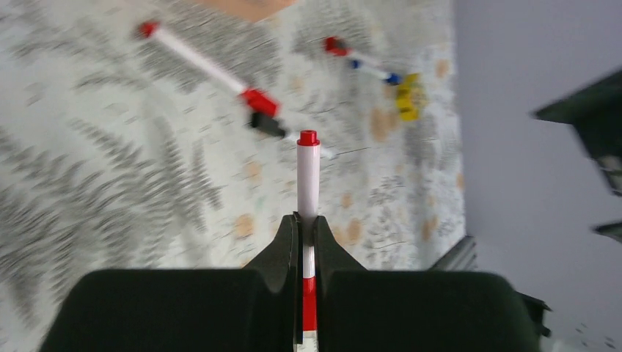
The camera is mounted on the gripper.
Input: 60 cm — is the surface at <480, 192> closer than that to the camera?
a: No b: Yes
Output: a: No
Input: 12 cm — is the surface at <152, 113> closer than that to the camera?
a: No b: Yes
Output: a: No
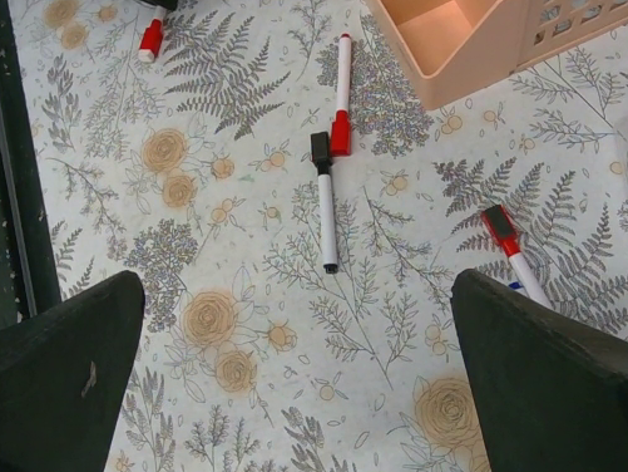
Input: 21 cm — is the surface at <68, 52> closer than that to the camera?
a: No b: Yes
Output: a: No
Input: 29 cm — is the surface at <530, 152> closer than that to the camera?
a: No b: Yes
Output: a: No
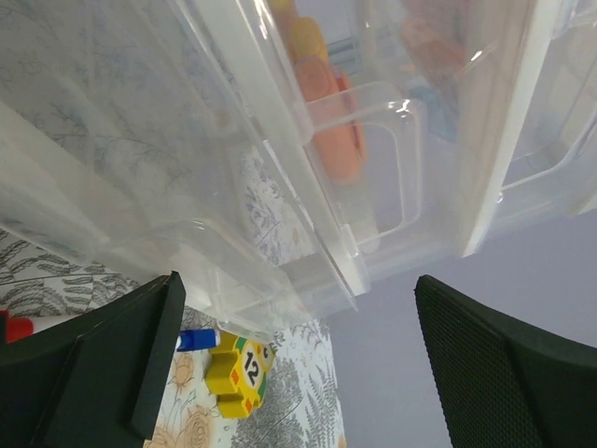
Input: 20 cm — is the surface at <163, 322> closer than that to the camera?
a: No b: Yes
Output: b: Yes
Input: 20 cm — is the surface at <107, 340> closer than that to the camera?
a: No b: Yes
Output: b: Yes
